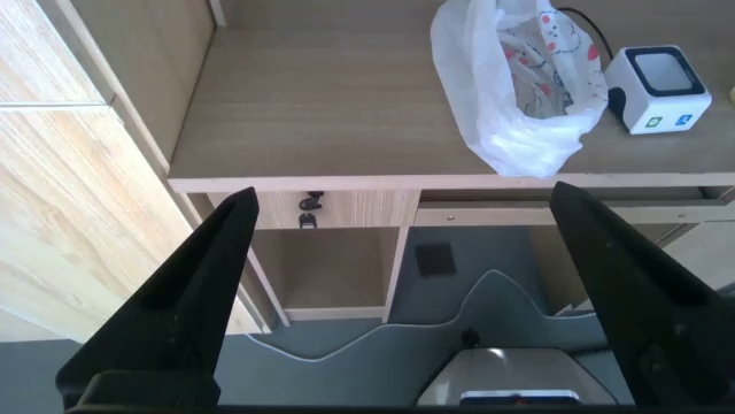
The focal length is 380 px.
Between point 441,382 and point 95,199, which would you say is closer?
point 95,199

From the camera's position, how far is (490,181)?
0.50m

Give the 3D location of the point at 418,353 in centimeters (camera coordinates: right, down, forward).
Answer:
(13.7, 38.3, 106.4)

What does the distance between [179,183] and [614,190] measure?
617 mm

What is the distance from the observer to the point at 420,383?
1022mm

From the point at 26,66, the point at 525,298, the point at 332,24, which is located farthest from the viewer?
the point at 525,298

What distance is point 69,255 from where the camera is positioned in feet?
1.99

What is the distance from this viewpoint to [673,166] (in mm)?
515

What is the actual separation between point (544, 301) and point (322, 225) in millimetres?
866

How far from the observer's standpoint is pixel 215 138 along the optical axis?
0.51 metres

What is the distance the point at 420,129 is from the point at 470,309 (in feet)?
2.49

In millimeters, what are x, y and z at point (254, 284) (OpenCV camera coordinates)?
(-257, 155, 860)

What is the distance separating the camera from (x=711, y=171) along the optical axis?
1.679 feet

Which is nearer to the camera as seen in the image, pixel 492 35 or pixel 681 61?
pixel 492 35

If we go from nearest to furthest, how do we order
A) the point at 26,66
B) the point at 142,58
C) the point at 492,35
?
the point at 26,66, the point at 142,58, the point at 492,35

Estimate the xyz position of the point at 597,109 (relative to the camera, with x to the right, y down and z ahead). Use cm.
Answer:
(26.6, -12.3, 44.4)

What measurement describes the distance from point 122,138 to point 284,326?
0.79m

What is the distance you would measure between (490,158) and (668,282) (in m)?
0.41

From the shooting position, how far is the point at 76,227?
1.777 feet

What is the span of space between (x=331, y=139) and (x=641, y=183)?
423 millimetres

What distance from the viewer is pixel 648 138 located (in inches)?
21.37

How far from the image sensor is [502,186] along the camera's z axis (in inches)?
19.87

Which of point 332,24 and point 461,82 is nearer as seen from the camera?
point 461,82
